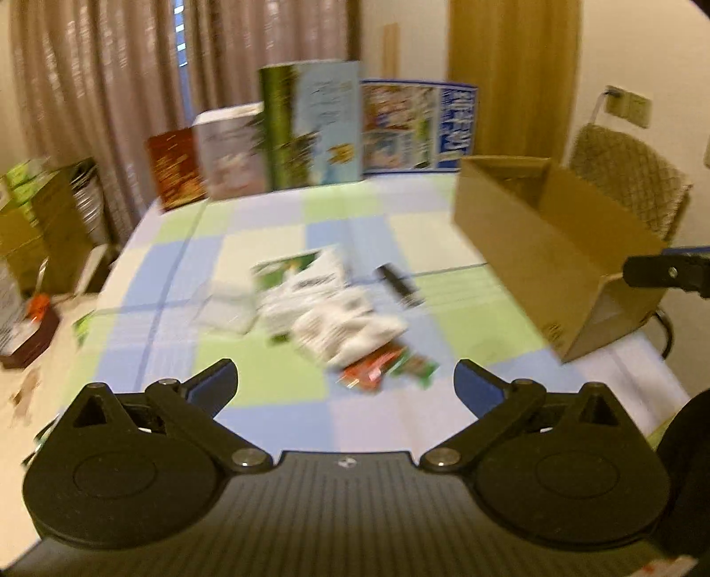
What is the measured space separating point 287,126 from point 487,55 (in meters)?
0.577

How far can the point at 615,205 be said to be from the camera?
1.292 ft

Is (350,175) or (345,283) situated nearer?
(345,283)

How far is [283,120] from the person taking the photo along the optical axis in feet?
1.951

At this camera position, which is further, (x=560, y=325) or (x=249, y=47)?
(x=249, y=47)

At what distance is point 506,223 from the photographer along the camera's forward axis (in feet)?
1.355

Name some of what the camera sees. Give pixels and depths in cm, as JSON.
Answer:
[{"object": "desk", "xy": [266, 222], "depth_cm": 59.3}]

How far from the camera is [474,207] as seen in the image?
0.495m

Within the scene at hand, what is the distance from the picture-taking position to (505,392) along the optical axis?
0.090 meters

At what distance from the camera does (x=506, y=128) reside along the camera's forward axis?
82.6cm

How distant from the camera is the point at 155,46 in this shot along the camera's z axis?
3.330 feet

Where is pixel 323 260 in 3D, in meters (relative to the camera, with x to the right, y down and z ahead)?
(-0.029, -0.028, 0.422)

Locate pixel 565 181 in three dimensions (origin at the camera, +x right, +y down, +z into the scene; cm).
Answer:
(40.7, -18.8, 50.1)

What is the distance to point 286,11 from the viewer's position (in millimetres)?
1092

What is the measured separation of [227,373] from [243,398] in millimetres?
223

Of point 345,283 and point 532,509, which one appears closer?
point 532,509

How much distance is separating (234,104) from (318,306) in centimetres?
136.6

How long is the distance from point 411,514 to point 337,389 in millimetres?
294
